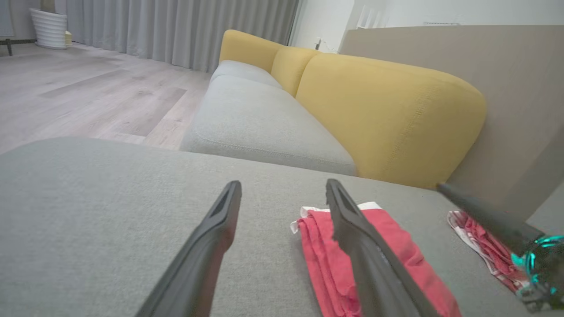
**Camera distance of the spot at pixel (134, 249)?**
Somewhere near 0.209 m.

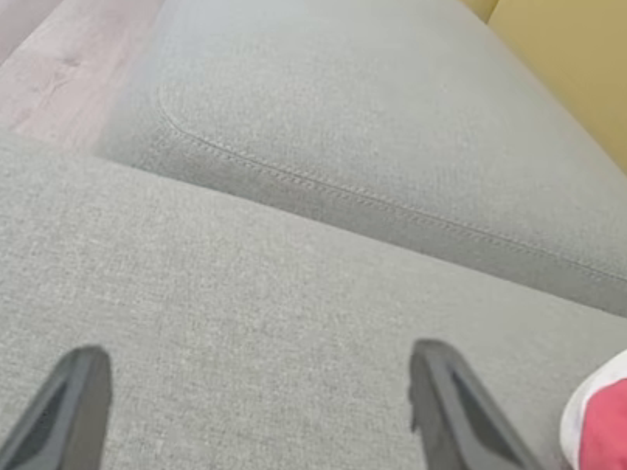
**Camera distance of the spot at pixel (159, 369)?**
Somewhere near 0.263 m.

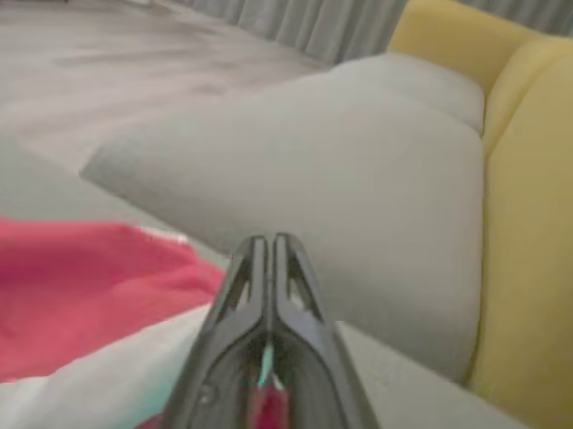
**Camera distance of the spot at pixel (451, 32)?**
Somewhere near 2.567 m.

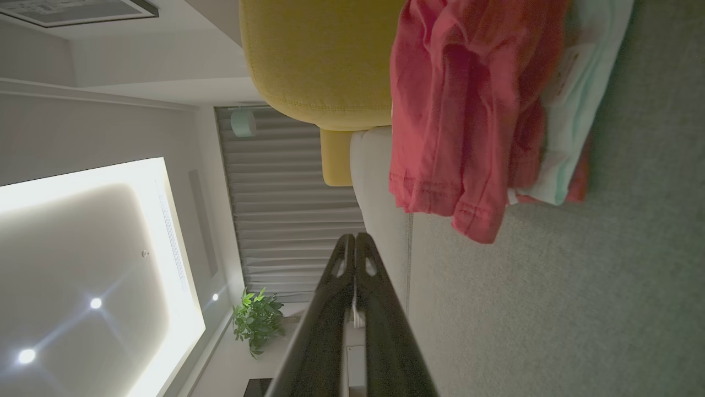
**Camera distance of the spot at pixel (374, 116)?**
Somewhere near 0.551 m.

